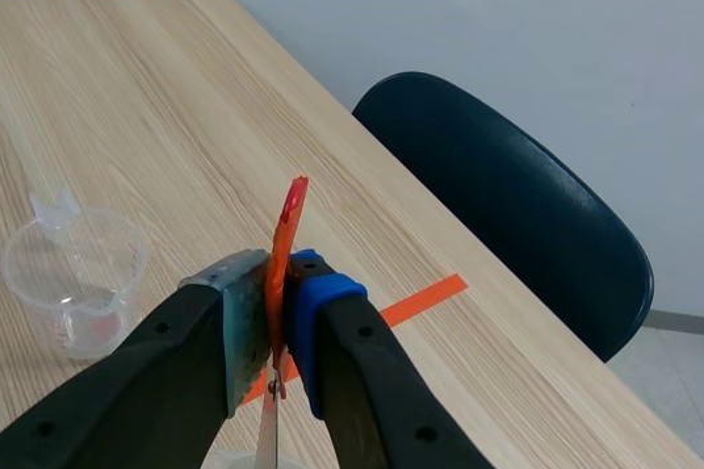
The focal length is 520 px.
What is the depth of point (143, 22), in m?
0.728
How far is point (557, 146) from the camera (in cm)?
107.8
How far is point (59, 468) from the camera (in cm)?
5.7
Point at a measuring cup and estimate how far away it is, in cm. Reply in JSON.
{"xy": [72, 264], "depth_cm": 44.9}
